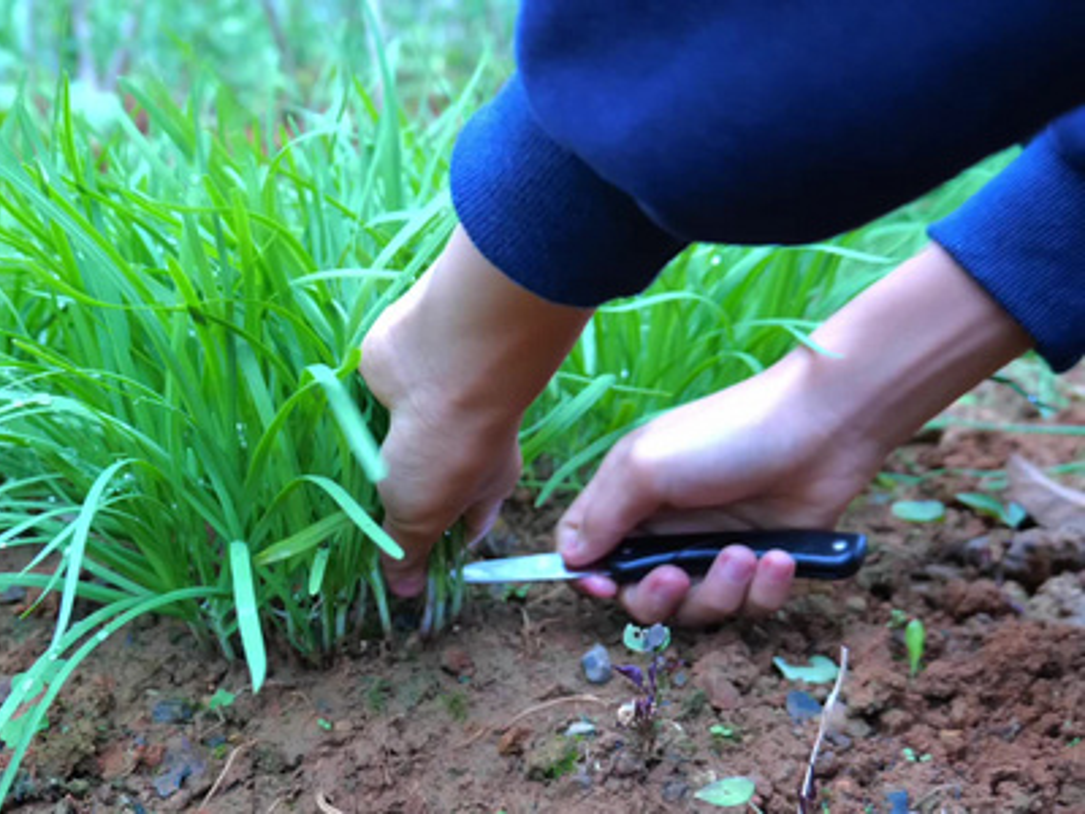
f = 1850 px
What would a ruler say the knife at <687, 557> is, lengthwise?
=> Estimated 185 millimetres.
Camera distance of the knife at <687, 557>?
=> Roughly 853 millimetres from the viewpoint.
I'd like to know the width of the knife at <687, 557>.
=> roughly 18 millimetres
